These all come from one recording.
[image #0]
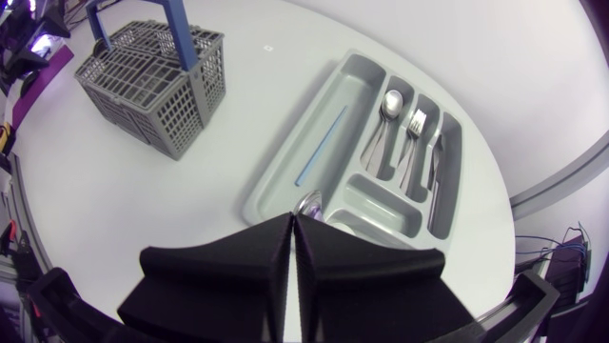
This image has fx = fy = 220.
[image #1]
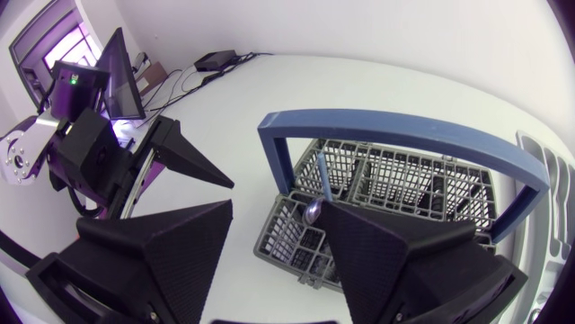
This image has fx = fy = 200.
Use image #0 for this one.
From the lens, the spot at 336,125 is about 349 millimeters away.
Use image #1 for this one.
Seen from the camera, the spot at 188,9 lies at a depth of 848 millimeters.
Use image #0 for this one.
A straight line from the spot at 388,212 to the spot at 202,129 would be 302 millimeters long.
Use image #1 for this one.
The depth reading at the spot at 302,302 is 212 millimeters.
